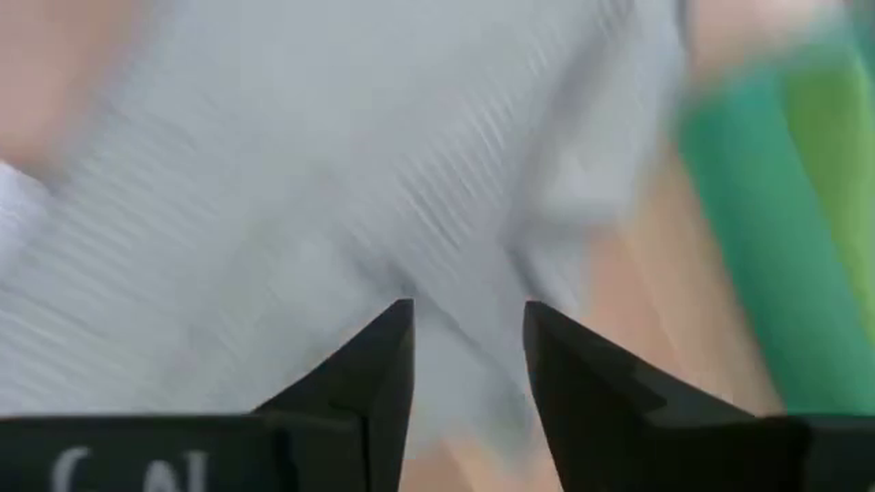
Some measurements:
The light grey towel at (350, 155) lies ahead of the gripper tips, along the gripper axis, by 0.117 meters.
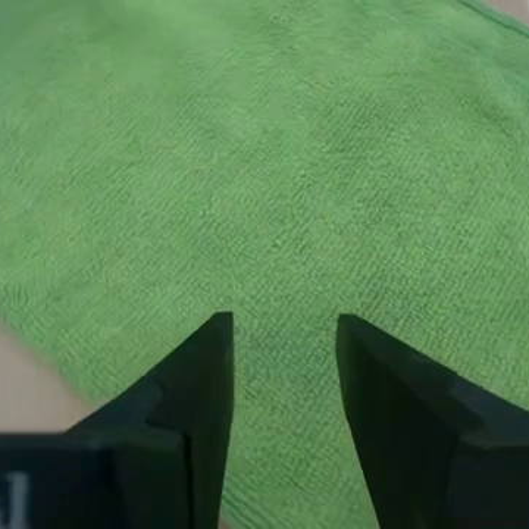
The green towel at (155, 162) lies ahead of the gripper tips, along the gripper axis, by 0.081 meters.
